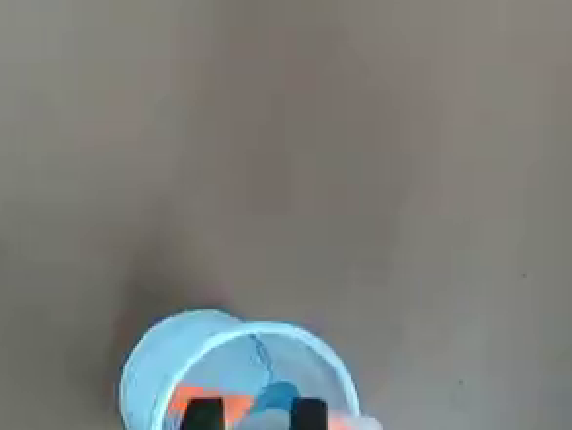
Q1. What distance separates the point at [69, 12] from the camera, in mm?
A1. ~378 mm

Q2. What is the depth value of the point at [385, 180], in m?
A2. ~0.441 m

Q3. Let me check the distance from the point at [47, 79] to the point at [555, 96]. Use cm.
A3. ~31.6 cm

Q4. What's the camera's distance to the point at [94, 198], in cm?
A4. ~38.1 cm

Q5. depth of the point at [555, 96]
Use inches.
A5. ~19.3 in

